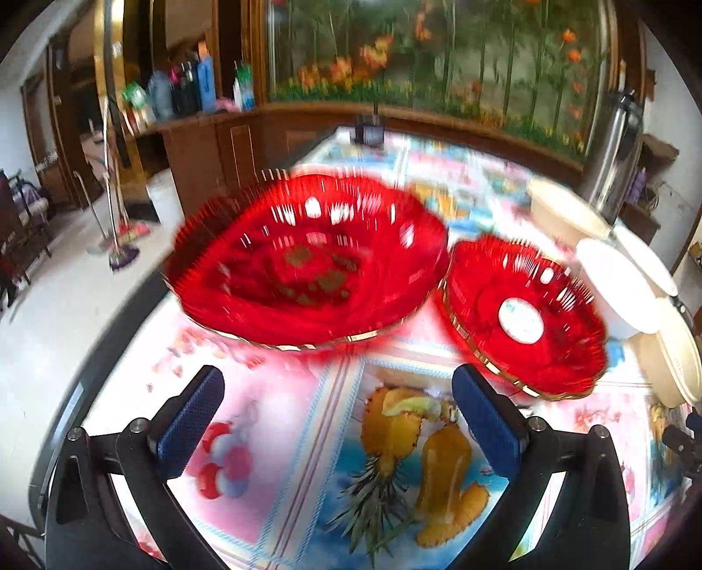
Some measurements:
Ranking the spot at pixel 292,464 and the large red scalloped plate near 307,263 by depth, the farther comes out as the large red scalloped plate near 307,263.
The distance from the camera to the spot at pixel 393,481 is 11 cm.
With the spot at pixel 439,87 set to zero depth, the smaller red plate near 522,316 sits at -75 cm.
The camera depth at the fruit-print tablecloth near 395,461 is 12 cm.
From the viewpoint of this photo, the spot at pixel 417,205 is 20 cm away.
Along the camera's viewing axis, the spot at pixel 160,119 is 110 cm out.
